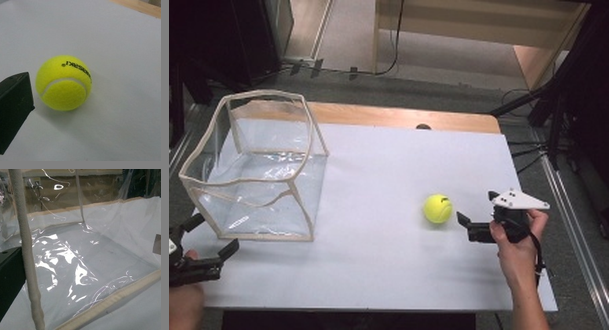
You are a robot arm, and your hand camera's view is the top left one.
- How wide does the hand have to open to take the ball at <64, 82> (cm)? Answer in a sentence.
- For the ball at <64, 82>, the width is 6.2 centimetres.
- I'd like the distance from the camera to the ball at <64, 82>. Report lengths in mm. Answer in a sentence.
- The ball at <64, 82> lies at roughly 148 millimetres from the camera.
